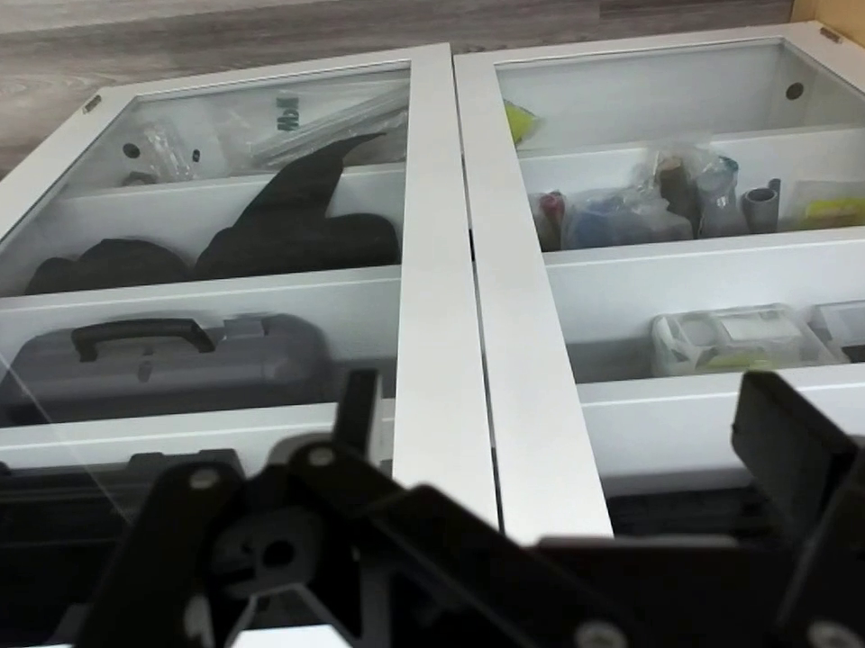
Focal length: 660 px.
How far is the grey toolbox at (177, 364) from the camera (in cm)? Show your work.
Physical size ≈ 33.9 cm
Opposite edges: (4, 377), (327, 354)
Apparent size = √((327 - 4)² + (377 - 354)²) = 324 px
Depth = focal length × physical size / apparent size = 660 × 33.9 / 324 = 69.1 cm
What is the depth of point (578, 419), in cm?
46.3
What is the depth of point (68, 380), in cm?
68.6
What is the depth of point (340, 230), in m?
0.906
